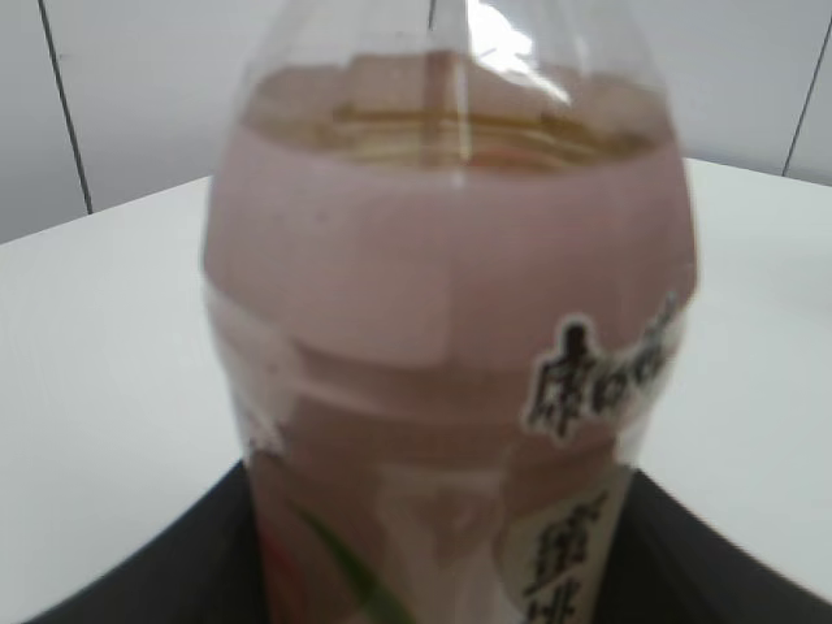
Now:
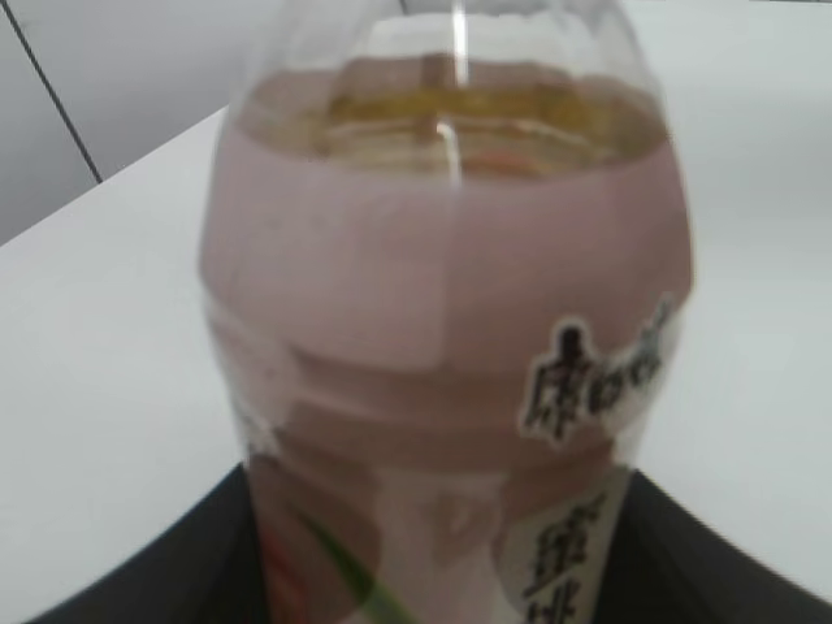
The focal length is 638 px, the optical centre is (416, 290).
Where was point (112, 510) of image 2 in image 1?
[13, 533]
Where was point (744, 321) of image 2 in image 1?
[697, 453]
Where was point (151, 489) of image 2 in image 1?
[61, 518]
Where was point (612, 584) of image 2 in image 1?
on the gripper
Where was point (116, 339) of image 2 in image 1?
[61, 360]
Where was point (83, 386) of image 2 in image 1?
[14, 401]
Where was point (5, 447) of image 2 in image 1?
out of view
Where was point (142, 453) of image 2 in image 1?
[60, 479]
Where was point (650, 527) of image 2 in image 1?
on the gripper
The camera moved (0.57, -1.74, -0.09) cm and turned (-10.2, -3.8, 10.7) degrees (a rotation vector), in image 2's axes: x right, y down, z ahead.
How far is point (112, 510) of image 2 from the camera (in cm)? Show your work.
Same point in image 1: (13, 533)
Lens distortion: small
Without the rotation = (13, 533) rotated by (10.2, 3.8, -10.7) degrees = (127, 464)
Shift in y = 464 - 510 = -46 px
Pixels from centre = 464 - 290 = 174 px
Depth = (focal length × move down - pixels from centre × move ahead) / shift = (638 × (-1.74) - 174 × (-0.09)) / (-46) = (-1110.12 - (-15.66)) / (-46) = -1094.46 / (-46) = 23.8 cm
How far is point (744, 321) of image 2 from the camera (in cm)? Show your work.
Same point in image 1: (697, 453)
Lens distortion: small
Without the rotation = (697, 453) rotated by (10.2, 3.8, -10.7) degrees = (757, 281)
Shift in y = 281 - 321 = -40 px
Pixels from centre = 281 - 290 = -9 px
Depth = (focal length × move down - pixels from centre × move ahead) / shift = (638 × (-1.74) - (-9) × (-0.09)) / (-40) = (-1110.12 - 0.81) / (-40) = -1110.93 / (-40) = 27.8 cm
